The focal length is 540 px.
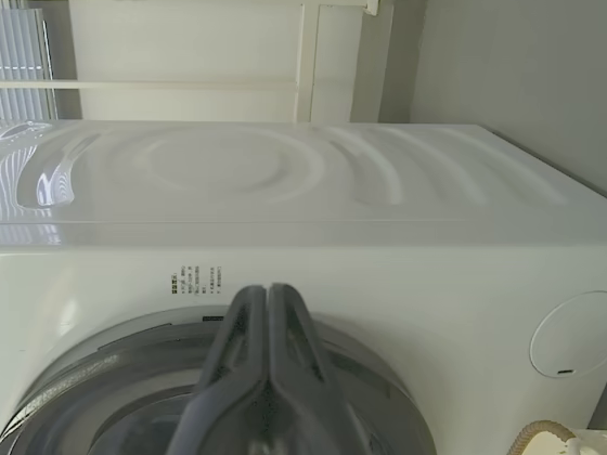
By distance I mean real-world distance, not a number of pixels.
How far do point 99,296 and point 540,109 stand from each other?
63.5 centimetres

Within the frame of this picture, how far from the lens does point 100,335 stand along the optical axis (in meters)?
0.444

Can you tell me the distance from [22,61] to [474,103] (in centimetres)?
94.5

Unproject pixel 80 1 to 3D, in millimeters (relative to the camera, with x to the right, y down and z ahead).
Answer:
(-478, -487, 1092)

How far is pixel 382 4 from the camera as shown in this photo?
1.158 m

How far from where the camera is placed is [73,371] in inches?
16.76

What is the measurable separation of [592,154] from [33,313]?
634 mm

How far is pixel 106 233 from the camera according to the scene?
0.439 meters

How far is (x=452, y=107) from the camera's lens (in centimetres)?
104.2

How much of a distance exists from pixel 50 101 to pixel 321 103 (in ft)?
2.090

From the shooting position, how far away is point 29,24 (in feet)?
3.576

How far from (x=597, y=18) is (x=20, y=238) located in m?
0.674

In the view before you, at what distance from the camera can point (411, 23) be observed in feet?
3.722

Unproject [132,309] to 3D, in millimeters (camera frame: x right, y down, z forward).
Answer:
(-145, 70, 445)

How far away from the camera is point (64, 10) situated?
1098 millimetres

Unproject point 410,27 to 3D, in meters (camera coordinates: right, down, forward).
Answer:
(0.224, -0.422, 1.139)

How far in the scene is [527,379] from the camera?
536mm

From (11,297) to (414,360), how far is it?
35.9cm
